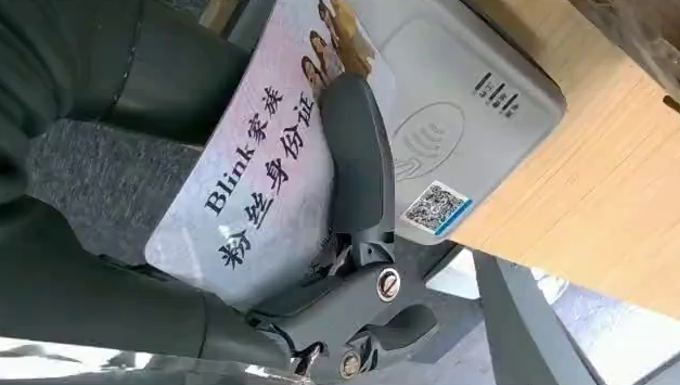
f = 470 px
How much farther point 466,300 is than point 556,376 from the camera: 0.6 meters.
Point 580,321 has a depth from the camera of 2.1 meters.
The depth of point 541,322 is 1.3 meters.
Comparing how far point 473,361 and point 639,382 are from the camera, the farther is point 639,382.
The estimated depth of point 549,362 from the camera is 1.2 meters.
